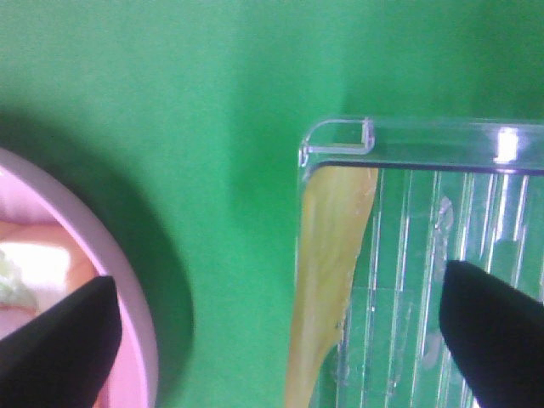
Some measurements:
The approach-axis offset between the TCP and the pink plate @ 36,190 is 5.8 centimetres.
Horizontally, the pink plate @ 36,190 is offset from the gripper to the left.
